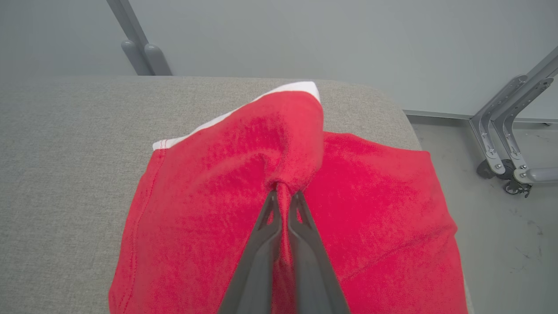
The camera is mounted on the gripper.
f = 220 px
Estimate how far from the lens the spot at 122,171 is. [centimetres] 22.0 centimetres
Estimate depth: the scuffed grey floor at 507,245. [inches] 22.2 inches
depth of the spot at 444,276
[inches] 6.7 inches
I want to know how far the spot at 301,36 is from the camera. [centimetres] 53.3 centimetres
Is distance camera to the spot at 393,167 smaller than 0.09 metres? no
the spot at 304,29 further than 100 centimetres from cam no
